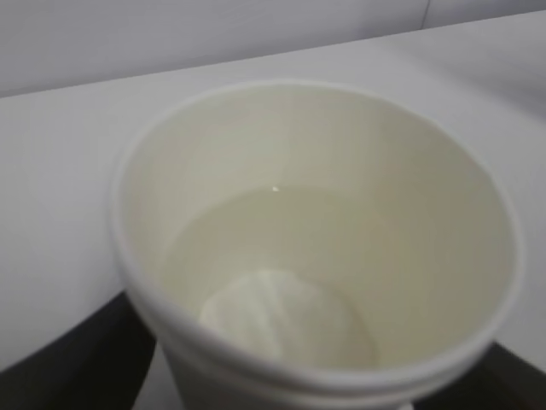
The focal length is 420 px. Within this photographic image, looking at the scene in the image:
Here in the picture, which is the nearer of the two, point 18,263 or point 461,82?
point 18,263

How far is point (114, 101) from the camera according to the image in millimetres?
265

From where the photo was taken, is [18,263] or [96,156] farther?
[96,156]

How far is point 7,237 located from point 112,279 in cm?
5.1

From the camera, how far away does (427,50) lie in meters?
0.387

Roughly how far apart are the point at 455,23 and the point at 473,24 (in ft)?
0.071

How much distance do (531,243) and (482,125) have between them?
11.3cm

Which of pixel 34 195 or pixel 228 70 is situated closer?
pixel 34 195

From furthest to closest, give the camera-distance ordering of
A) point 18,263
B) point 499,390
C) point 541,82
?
point 541,82 > point 18,263 > point 499,390

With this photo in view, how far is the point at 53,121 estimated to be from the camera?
24.2 centimetres

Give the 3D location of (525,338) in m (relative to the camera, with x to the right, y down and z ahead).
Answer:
(0.096, 0.056, 0.161)

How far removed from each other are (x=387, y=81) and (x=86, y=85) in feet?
0.713

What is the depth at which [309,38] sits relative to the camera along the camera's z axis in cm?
36.9

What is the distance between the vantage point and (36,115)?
0.244 meters

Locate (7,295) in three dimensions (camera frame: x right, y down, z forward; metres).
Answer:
(-0.097, 0.038, 0.155)

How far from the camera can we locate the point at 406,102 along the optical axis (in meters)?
0.302

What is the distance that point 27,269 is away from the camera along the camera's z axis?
0.164 metres

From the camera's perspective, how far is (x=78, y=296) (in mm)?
157

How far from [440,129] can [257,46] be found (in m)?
0.160

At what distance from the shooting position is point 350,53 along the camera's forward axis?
0.363 meters

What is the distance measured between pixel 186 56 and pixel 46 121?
4.47 inches

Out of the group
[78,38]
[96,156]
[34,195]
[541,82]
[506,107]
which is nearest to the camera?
[34,195]

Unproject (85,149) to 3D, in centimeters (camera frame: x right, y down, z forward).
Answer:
(-10.0, -2.2, 22.6)
